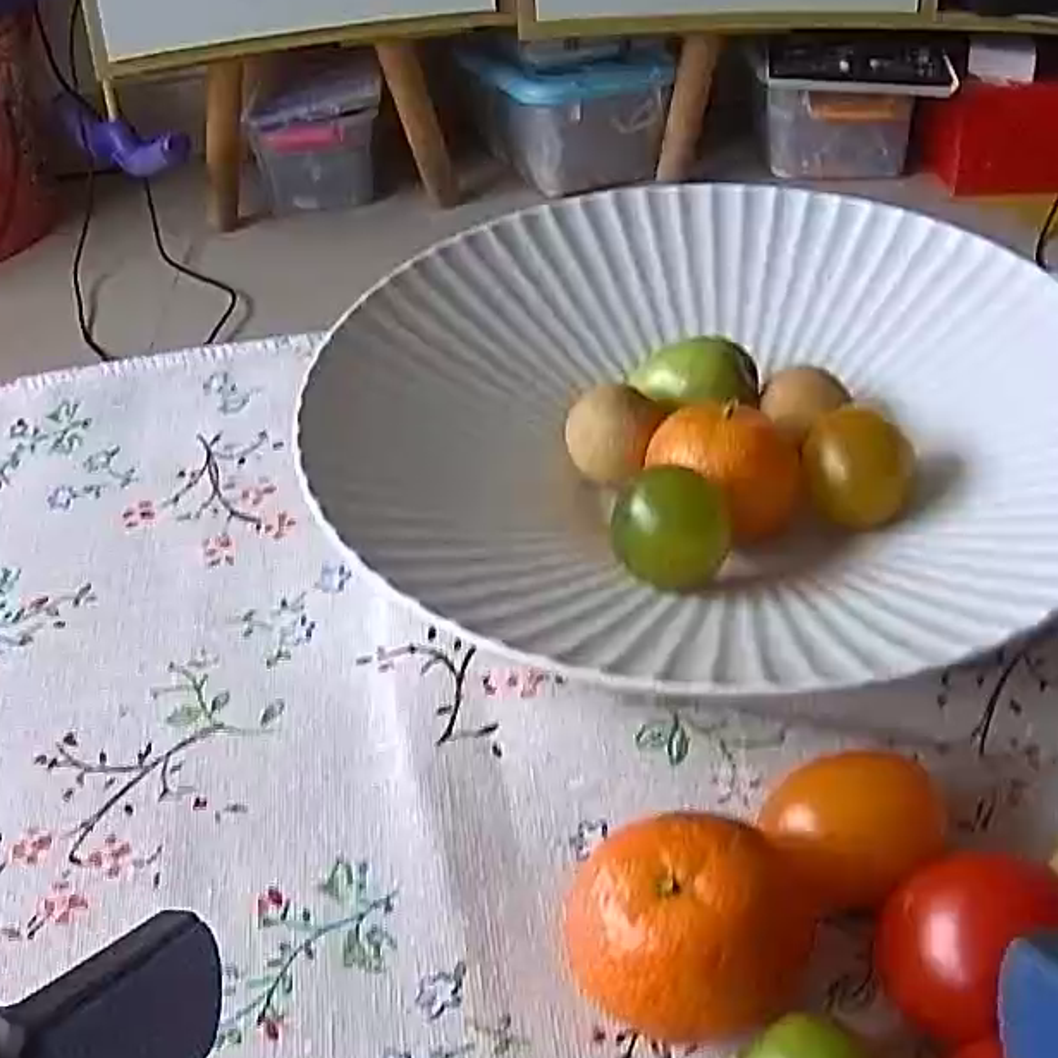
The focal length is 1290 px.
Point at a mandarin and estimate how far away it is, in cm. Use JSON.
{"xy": [685, 926], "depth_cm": 20.3}
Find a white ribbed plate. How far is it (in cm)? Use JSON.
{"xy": [479, 358], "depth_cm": 33.7}
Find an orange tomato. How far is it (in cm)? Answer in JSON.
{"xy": [857, 823], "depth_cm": 22.7}
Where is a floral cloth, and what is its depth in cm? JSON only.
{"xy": [49, 702], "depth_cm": 28.8}
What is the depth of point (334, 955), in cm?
23.7
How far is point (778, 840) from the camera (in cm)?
23.1
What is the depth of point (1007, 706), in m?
0.276
